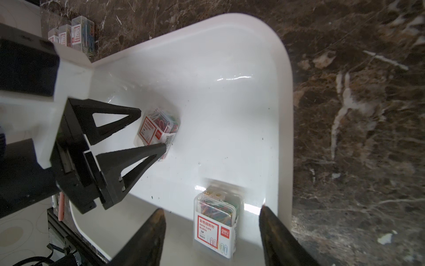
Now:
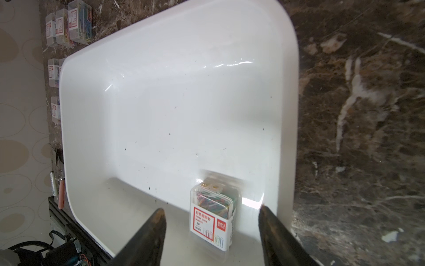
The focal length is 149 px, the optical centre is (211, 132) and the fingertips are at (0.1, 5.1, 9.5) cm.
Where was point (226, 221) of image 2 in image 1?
[230, 229]
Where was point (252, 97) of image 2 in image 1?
[251, 109]
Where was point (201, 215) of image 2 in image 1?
[205, 223]
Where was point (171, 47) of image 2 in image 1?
[174, 63]
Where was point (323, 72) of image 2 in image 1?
[317, 85]
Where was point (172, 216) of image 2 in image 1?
[176, 225]
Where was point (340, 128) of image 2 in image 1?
[334, 137]
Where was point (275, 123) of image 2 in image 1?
[273, 132]
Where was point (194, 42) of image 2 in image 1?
[196, 59]
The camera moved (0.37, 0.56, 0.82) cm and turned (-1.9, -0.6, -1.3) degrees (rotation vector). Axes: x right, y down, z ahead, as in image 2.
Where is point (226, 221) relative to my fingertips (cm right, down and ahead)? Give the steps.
In image 1: (230, 229)
Lens distortion: small
Corrected for the turn = (230, 229) rotated by (1.9, 0.6, 1.3) degrees = (229, 223)
Disparity in x = 229 − 226 = 3 px, too small to triangulate
Depth ≈ 15.1 cm
Right of the camera ≈ 1.5 cm
Down from the camera ≈ 8.5 cm
Offset = (right, down, depth) − fingertips = (1.5, 8.5, 15.1) − (0.1, 5.1, 9.5) = (1.4, 3.4, 5.6) cm
Between the fingers? no
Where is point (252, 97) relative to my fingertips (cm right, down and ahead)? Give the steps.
In image 1: (251, 109)
Lens distortion: small
Corrected for the turn = (251, 109) rotated by (1.9, 0.6, 1.3) degrees = (253, 105)
Disparity in y = 105 − 97 = 8 px, too small to triangulate
Depth ≈ 15.4 cm
Right of the camera ≈ 4.2 cm
Down from the camera ≈ -3.3 cm
Offset = (right, down, depth) − fingertips = (4.2, -3.3, 15.4) − (0.1, 5.1, 9.5) = (4.1, -8.4, 5.9) cm
Between the fingers? no
